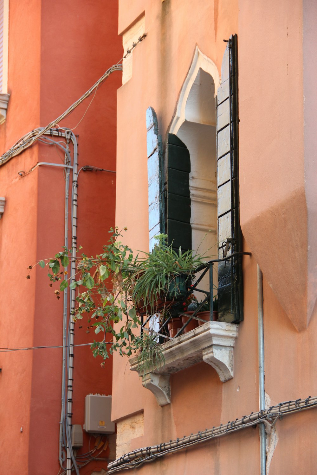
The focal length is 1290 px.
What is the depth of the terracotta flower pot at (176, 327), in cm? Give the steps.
Endpoints: (180, 318), (169, 333)
Actual size ~ 15.0 cm
Size in pixels = sqrt((180 - 169)**2 + (333 - 318)**2) = 19 px
Distance = focal length * actual size / size in pixels = 1290 * 15.0 / 19 = 1018.4 cm
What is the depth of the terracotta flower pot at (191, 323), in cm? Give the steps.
Endpoints: (186, 312), (194, 328)
Actual size ~ 13.9 cm
Size in pixels = sqrt((194 - 186)**2 + (328 - 312)**2) = 18 px
Distance = focal length * actual size / size in pixels = 1290 * 13.9 / 18 = 996.2 cm
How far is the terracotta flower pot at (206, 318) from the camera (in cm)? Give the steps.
Endpoints: (197, 319), (217, 315)
Actual size ~ 15.1 cm
Size in pixels = sqrt((217 - 197)**2 + (319 - 315)**2) = 20 px
Distance = focal length * actual size / size in pixels = 1290 * 15.1 / 20 = 974.0 cm
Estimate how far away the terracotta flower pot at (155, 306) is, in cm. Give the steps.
Endpoints: (135, 308), (173, 303)
Actual size ~ 29.6 cm
Size in pixels = sqrt((173 - 135)**2 + (308 - 303)**2) = 38 px
Distance = focal length * actual size / size in pixels = 1290 * 29.6 / 38 = 1004.8 cm
